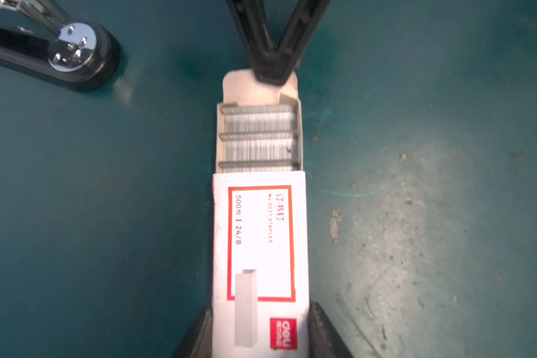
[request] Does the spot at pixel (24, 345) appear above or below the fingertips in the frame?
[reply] Below
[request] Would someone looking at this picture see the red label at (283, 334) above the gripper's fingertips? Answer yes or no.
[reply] No
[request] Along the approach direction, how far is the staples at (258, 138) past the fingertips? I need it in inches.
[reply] 1.7 inches
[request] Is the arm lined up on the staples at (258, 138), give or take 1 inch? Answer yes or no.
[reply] No
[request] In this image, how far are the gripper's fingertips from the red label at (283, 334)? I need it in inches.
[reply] 0.6 inches
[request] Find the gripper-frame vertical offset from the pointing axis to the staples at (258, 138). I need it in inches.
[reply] Up by 2.1 inches
